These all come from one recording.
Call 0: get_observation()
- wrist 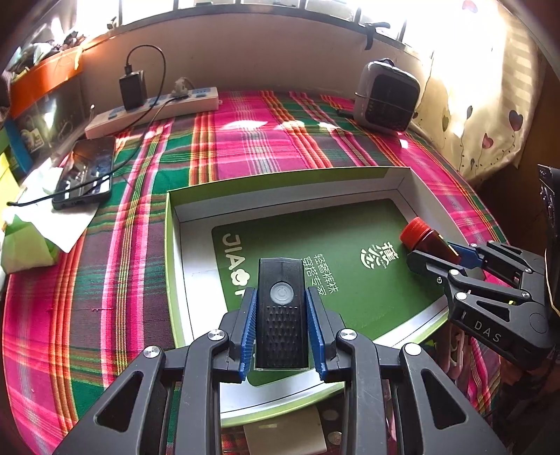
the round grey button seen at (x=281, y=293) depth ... 5 inches.
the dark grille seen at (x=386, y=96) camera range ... 11 inches.
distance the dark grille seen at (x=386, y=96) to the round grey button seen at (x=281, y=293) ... 14 inches.
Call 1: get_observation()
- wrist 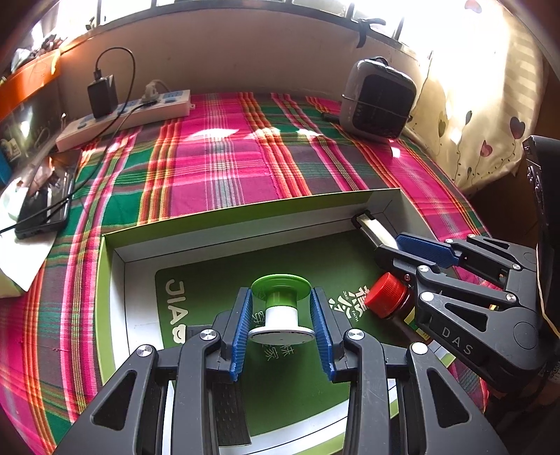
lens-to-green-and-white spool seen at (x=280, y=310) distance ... 4 inches.
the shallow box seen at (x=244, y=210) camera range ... 5 inches.
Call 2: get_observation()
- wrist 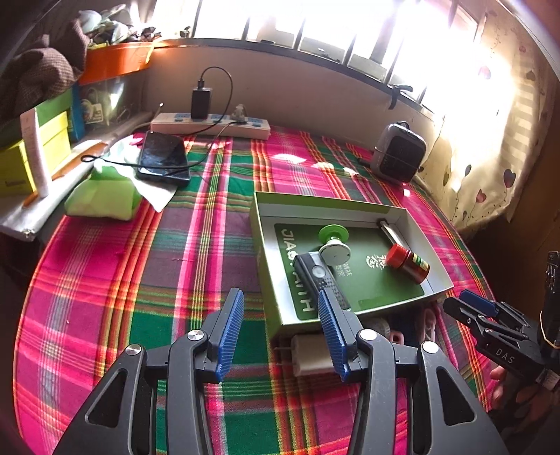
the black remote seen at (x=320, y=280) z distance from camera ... 7 inches.
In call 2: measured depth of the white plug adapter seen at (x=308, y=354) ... 6 inches.
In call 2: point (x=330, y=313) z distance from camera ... 4 inches.
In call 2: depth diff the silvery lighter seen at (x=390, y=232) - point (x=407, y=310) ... 3 inches.
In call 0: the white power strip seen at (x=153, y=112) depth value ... 11 inches.
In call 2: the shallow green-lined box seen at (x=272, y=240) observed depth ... 9 inches.
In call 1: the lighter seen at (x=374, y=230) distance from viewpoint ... 7 inches.
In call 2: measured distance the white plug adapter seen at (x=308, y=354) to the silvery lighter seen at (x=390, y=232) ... 9 inches.
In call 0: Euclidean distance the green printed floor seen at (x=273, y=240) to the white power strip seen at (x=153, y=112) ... 12 inches.
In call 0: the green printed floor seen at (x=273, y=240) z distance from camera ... 7 inches.
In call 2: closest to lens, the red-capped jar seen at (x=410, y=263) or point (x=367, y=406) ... Point (x=367, y=406).
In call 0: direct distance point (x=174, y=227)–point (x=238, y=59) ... 17 inches.
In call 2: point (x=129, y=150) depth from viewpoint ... 9 inches.
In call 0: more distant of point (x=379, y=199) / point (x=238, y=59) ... Point (x=238, y=59).
